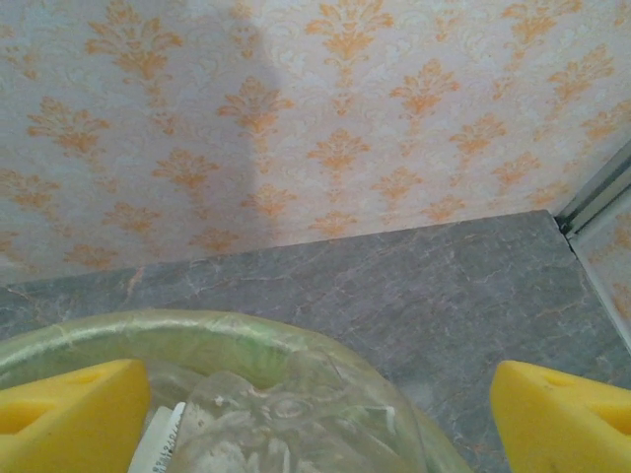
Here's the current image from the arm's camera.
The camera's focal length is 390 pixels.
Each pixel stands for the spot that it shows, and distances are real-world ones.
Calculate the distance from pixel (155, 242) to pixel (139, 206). Around 70 millimetres
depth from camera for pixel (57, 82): Around 261 millimetres
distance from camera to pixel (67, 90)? Around 267 millimetres
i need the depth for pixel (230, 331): Around 156 millimetres
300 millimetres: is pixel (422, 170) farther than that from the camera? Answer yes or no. Yes
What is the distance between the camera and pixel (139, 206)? Around 384 millimetres
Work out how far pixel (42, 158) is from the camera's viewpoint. Around 314 millimetres
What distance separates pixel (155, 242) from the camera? Around 442 millimetres
